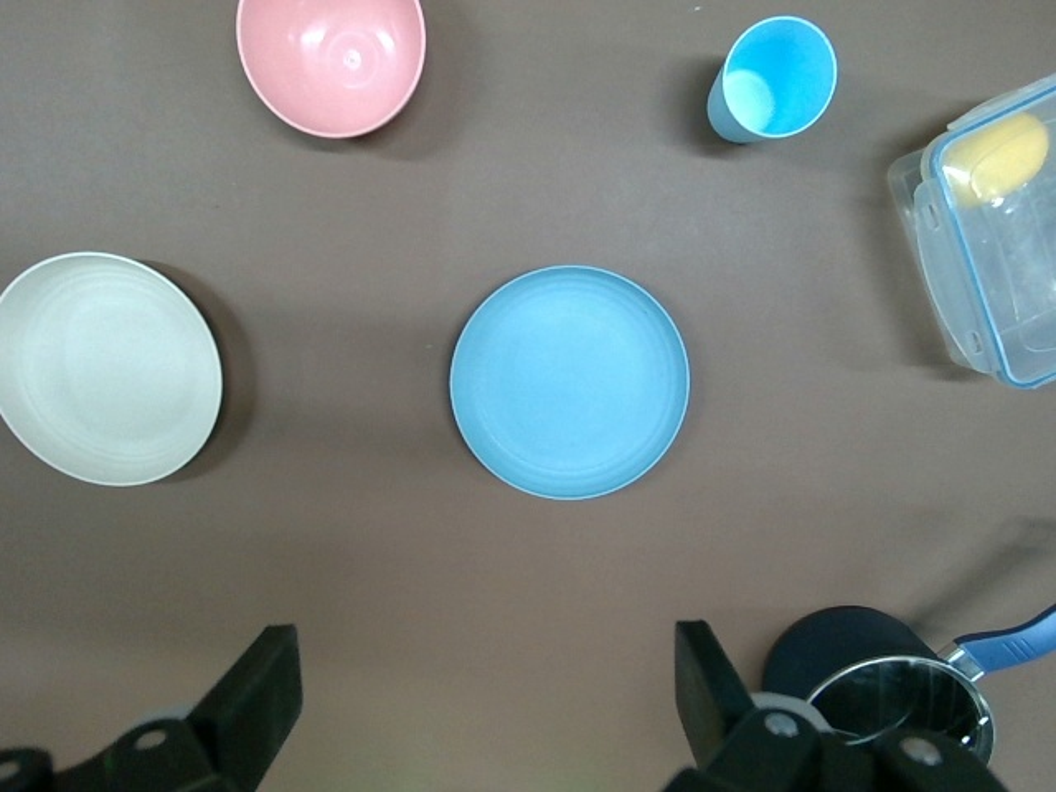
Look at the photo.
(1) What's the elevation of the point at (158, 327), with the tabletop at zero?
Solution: 0.6 inches
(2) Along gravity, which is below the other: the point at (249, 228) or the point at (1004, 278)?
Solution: the point at (249, 228)
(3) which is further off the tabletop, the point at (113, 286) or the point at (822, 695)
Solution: the point at (822, 695)
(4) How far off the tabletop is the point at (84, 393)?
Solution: 0.7 inches
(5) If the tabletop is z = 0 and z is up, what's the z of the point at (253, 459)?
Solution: 0.0 inches
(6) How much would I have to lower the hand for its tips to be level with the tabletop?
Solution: 15.7 inches
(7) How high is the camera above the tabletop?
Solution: 21.6 inches
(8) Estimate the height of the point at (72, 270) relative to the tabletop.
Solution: 1.0 inches
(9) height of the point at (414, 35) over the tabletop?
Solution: 1.0 inches
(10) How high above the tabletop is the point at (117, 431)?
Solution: 0.7 inches
